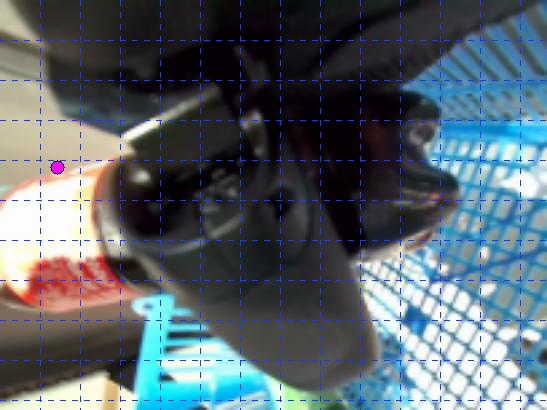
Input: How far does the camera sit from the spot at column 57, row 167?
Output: 60.4 centimetres
